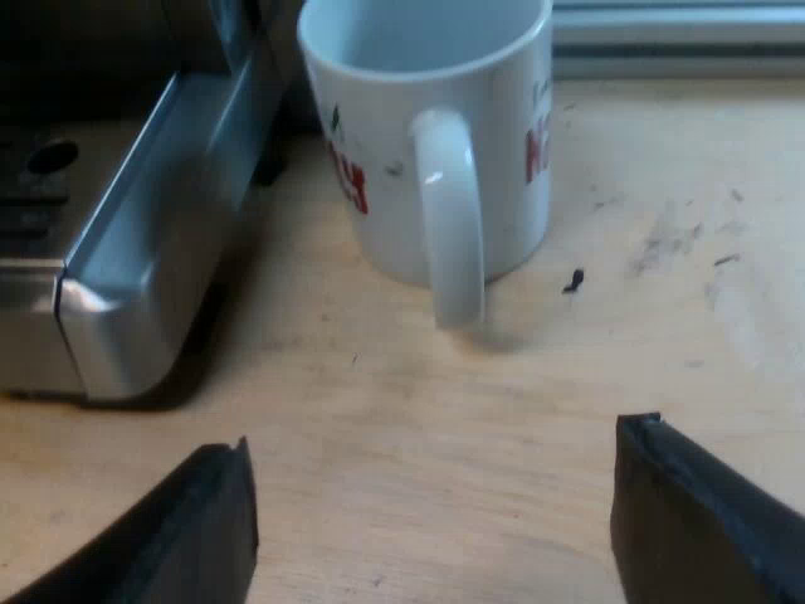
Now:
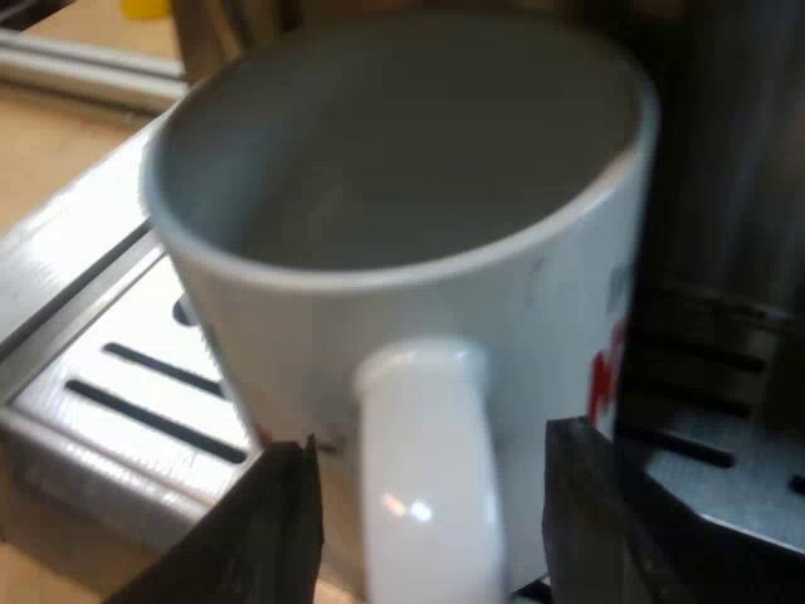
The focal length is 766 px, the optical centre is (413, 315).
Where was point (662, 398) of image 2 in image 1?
out of view
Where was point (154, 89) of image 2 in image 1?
out of view
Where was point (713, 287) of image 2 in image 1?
out of view
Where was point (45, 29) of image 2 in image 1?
out of view
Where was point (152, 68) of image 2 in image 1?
out of view
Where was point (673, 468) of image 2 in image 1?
out of view
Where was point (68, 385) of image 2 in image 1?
out of view
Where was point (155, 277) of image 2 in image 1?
out of view
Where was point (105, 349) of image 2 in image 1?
out of view
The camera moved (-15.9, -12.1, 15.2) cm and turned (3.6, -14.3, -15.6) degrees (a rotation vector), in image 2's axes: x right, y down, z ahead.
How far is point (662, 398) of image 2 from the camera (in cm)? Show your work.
In image 1: out of view, so can't triangulate
Estimated depth ≈ 20.3 cm
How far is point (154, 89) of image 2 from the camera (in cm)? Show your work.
In image 1: out of view, so can't triangulate
Estimated depth ≈ 43.0 cm
